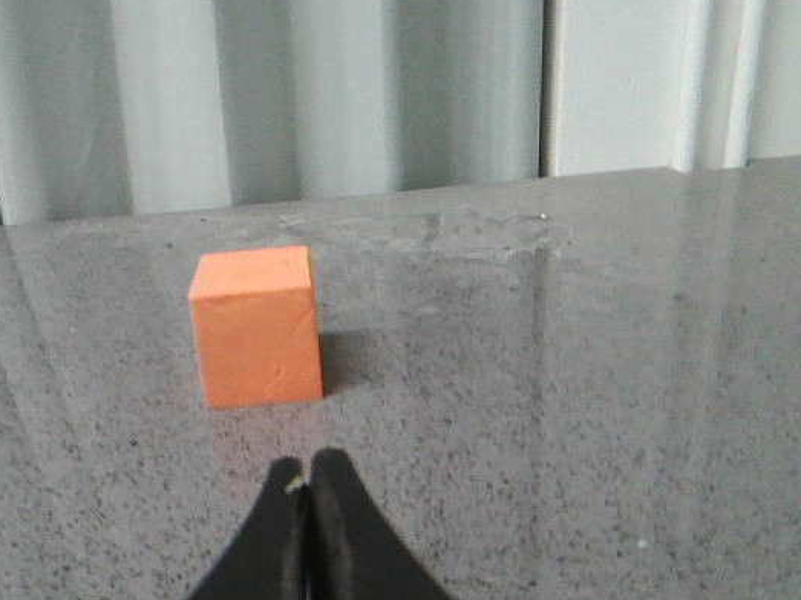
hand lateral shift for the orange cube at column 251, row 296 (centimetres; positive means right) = -3
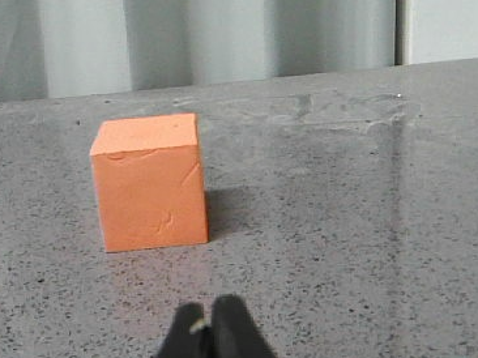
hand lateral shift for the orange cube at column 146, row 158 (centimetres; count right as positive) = -4
